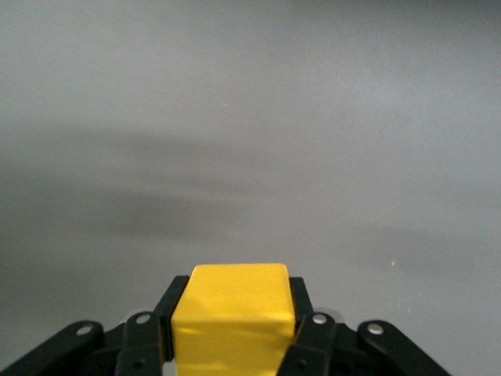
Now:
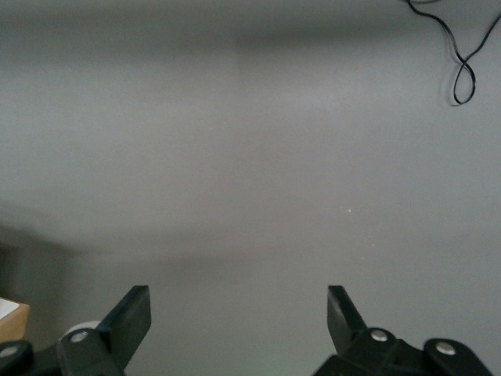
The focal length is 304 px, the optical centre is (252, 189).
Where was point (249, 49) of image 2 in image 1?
out of view
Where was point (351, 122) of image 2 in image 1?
[442, 147]
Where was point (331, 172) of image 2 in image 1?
[388, 210]
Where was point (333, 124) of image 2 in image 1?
[415, 143]
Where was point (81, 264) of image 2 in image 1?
[9, 253]
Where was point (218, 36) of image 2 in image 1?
out of view
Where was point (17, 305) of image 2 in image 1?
out of view
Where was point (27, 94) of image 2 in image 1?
out of view
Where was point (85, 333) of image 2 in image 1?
on the gripper
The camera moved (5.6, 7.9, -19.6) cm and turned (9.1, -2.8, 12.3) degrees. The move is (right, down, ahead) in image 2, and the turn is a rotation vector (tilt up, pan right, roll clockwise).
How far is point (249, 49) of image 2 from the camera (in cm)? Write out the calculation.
Match in image 1: out of view, so can't triangulate
Depth by eye ~ 54.2 cm
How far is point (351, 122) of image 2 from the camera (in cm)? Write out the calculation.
Match in image 1: (442, 147)
Lens distortion: small
With the camera's turn undone = (442, 147) rotated by (-9.1, 2.8, -12.3) degrees = (451, 153)
Shift in x = 451 - 351 = 100 px
Pixels from centre = 451 - 252 = 199 px
Depth = (focal length * move right - pixels from centre * move ahead) / shift = (304 * 5.6 - 199 * (-19.6)) / 100 = (1702.4 - (-3900.4)) / 100 = 5602.8 / 100 = 56.0 cm
